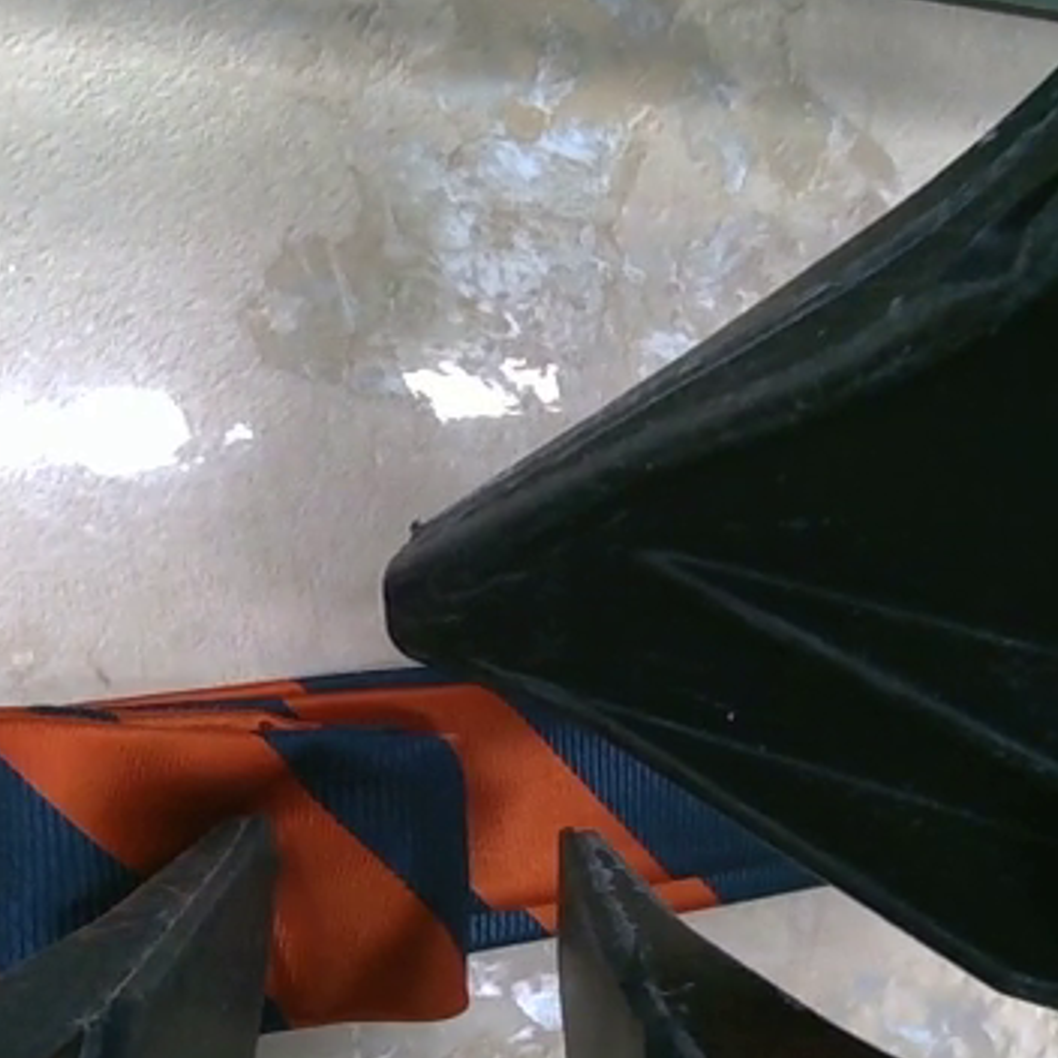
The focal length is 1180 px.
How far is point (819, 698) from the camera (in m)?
0.107
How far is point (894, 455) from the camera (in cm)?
8.8
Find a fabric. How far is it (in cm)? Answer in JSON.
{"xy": [419, 795], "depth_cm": 16.0}
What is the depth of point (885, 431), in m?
0.087
